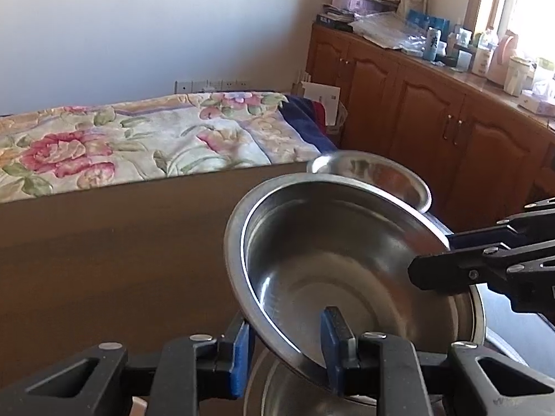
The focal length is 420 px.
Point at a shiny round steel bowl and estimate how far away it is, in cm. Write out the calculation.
Location: (372, 170)
Edge pixels: (320, 155), (430, 194)
Apparent span = sqrt((430 - 320)^2 + (194 - 155)^2) = 117 px
Real span ≈ 12.5 cm
Depth = focal length * real span / apparent span = 420 * 12.5 / 117 = 44.9 cm
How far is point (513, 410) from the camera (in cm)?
6.4
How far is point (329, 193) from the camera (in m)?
0.21
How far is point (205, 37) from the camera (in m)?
1.95
